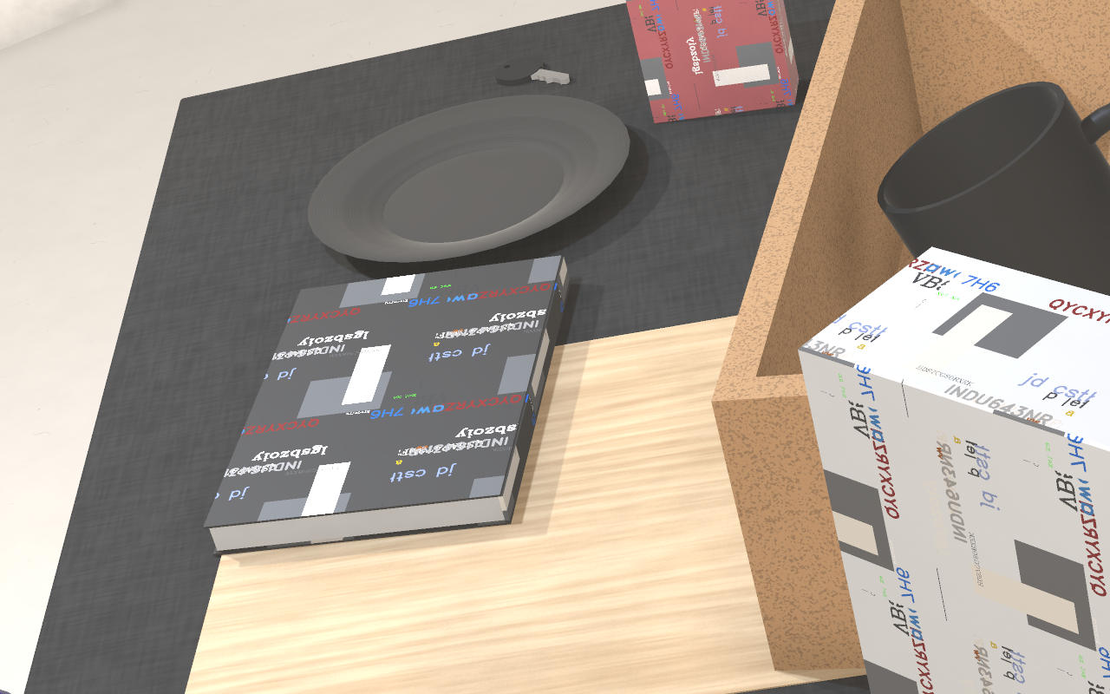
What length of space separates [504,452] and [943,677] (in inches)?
15.09

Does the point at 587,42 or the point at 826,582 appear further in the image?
the point at 587,42

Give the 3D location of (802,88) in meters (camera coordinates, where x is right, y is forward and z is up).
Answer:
(0.129, 1.341, 0.134)

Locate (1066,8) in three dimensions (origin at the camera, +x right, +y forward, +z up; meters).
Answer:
(0.236, 1.194, 0.157)

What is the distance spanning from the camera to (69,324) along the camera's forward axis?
2799mm

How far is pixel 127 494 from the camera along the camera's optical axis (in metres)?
1.153

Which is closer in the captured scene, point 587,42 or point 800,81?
point 800,81

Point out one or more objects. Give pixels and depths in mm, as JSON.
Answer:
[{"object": "book", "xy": [395, 409], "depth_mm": 1132}]

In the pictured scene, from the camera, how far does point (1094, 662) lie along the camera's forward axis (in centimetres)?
67.1

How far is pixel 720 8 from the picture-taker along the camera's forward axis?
1.302 meters

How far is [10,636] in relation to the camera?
2315mm

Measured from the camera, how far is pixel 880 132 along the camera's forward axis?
44.96 inches

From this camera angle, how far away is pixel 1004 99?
3.458 ft

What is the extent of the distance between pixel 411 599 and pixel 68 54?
2543 millimetres

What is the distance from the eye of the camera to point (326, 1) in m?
3.409

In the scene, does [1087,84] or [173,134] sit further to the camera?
[173,134]

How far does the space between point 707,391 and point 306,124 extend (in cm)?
41.2

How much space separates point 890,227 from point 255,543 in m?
0.313
